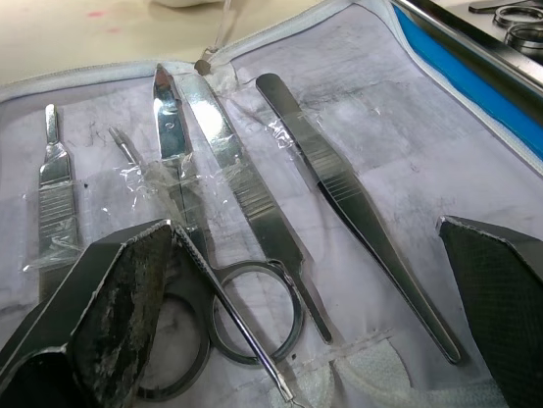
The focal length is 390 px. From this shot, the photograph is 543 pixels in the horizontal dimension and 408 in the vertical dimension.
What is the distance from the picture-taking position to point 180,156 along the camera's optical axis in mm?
126

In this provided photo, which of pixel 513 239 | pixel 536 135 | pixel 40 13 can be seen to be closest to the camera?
pixel 513 239

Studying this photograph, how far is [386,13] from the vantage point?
0.17 m

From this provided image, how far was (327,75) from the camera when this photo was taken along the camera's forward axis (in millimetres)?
148

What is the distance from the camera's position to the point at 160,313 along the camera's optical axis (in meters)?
0.09

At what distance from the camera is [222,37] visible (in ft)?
0.63

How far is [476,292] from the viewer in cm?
8.1

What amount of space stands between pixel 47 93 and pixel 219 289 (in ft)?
0.40

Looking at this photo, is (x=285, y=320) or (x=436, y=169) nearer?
(x=285, y=320)

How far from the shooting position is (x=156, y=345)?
8.7 centimetres

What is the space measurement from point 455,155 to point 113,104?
4.95 inches

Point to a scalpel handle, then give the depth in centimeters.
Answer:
[54,199], 11.9 centimeters

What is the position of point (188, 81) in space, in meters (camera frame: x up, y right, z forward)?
(0.050, -0.034, 0.154)

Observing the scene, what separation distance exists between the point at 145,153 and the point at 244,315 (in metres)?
0.07

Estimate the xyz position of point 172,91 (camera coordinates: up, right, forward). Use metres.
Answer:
(0.045, -0.039, 0.151)

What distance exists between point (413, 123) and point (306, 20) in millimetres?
77

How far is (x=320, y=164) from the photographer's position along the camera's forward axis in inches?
4.48
